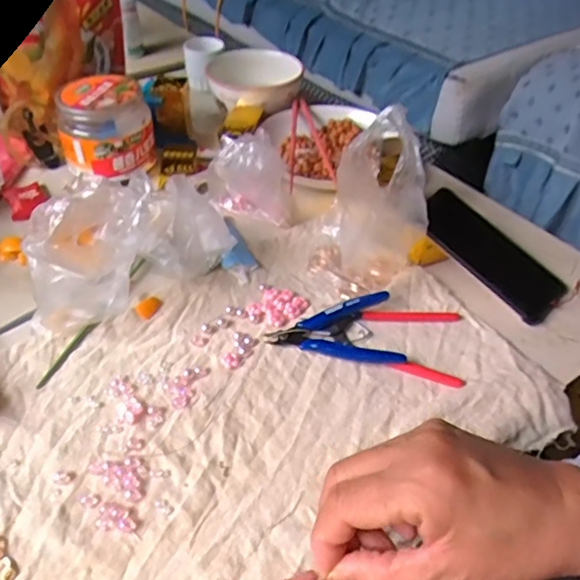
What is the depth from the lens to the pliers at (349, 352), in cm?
51.3
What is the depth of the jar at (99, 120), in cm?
68.8
